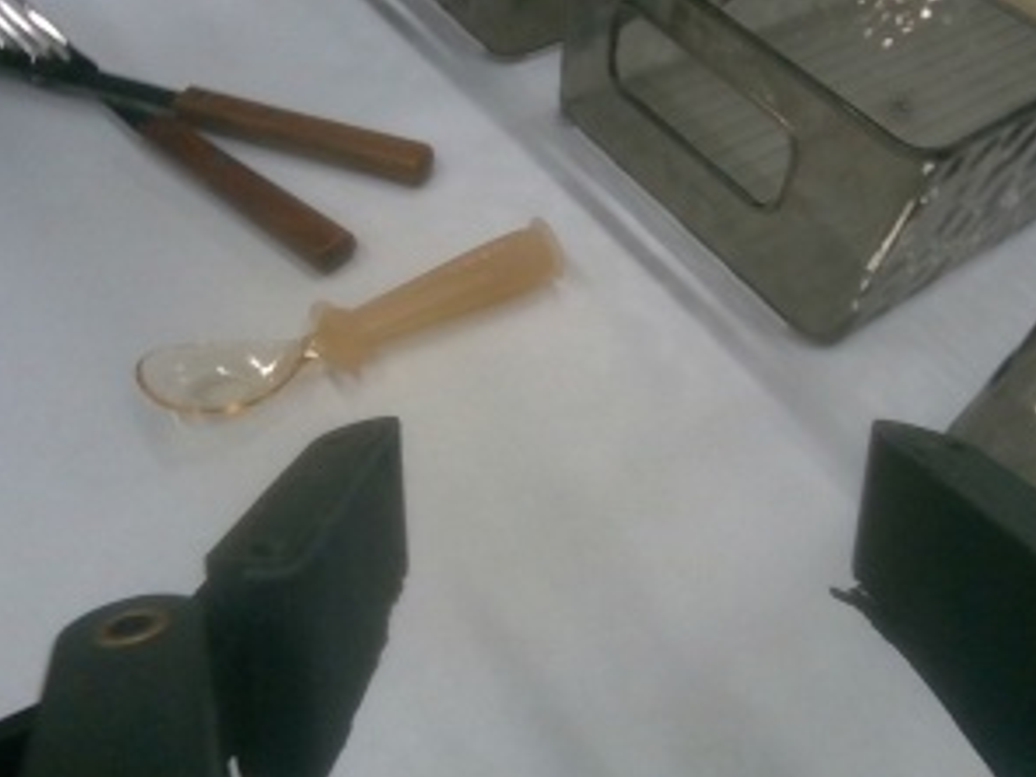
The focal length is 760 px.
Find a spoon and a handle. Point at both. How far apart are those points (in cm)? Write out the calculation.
Spoon: pixel (215, 376), depth ~ 22.3 cm
Handle: pixel (376, 152), depth ~ 27.0 cm
Offset in the image plane ~ 9.0 cm
Depth offset = 27.0 - 22.3 = 4.7 cm
Total distance = sqrt(offset in the image plane**2 + depth offset**2) = sqrt(9.0**2 + 4.7**2) = 10.2 cm
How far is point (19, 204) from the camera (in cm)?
25.7
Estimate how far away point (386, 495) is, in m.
0.092
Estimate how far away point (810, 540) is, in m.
0.209
